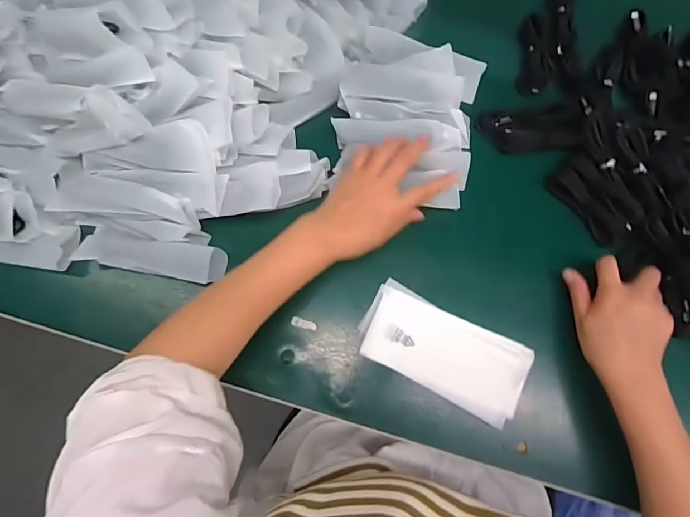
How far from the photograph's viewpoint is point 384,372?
0.436 meters

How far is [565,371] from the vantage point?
46.0cm

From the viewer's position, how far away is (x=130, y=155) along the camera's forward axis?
0.456m

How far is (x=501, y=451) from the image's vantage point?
0.418 m

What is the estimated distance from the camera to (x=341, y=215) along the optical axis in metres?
0.419

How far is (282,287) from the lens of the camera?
0.423 metres

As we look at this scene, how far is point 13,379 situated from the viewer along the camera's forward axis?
202.1 centimetres

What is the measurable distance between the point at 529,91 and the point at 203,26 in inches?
15.55

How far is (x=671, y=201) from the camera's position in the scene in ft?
1.360

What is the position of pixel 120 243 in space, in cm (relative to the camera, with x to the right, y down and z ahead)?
(-24.2, -1.7, 46.7)

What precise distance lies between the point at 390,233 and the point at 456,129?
16.0cm

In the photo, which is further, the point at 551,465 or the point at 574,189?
the point at 574,189

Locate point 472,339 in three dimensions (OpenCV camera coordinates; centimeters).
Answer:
(14.2, 9.1, 44.0)

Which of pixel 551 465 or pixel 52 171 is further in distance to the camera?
pixel 52 171

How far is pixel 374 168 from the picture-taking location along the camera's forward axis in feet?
1.381

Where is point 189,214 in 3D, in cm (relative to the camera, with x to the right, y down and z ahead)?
(-16.5, -4.7, 45.5)

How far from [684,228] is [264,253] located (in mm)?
449

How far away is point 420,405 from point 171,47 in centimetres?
45.5

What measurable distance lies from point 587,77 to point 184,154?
0.491 m

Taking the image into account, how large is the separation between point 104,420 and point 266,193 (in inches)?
9.86
